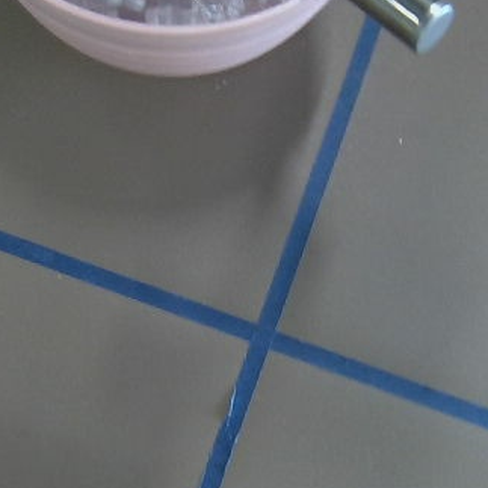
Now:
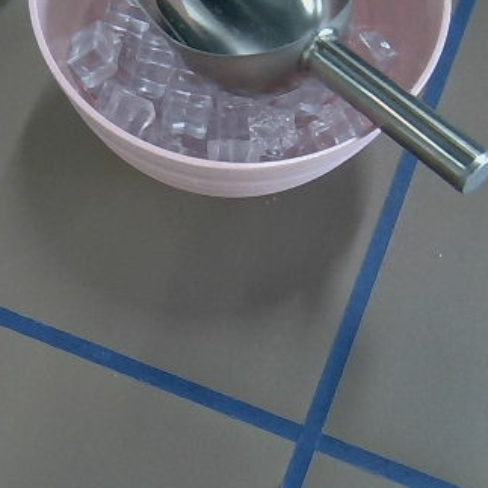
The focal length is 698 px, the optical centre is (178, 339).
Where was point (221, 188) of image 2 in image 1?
[160, 63]
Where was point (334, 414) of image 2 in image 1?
[289, 312]
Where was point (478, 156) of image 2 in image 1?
[431, 5]
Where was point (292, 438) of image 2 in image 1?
[245, 338]
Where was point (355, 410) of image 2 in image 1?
[311, 307]
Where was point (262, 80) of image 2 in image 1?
out of view
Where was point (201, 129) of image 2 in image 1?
[140, 0]
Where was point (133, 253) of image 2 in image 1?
[74, 145]
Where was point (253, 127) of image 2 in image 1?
out of view
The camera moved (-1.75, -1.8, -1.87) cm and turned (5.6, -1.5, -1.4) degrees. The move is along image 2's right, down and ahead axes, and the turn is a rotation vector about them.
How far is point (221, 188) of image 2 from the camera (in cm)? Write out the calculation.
Same point in image 1: (160, 63)
Lens distortion: small
Corrected for the turn = (160, 63) rotated by (-5.6, 1.5, 1.4) degrees = (184, 139)
Shift in y = 139 − 188 = -49 px
Pixels from centre = 139 − 339 = -200 px
Depth = (focal length × move down − pixels from centre × move ahead) / shift = (698 × (-1.8) − (-200) × (-1.87)) / (-49) = (-1256.4 − 374) / (-49) = -1630.4 / (-49) = 33.3 cm
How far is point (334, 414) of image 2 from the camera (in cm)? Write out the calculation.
Same point in image 1: (289, 312)
Lens distortion: small
Corrected for the turn = (289, 312) rotated by (-5.6, 1.5, 1.4) degrees = (308, 383)
Shift in y = 383 − 414 = -31 px
Pixels from centre = 383 − 339 = 44 px
Depth = (focal length × move down − pixels from centre × move ahead) / shift = (698 × (-1.8) − 44 × (-1.87)) / (-31) = (-1256.4 − (-82.28)) / (-31) = -1174.12 / (-31) = 37.9 cm
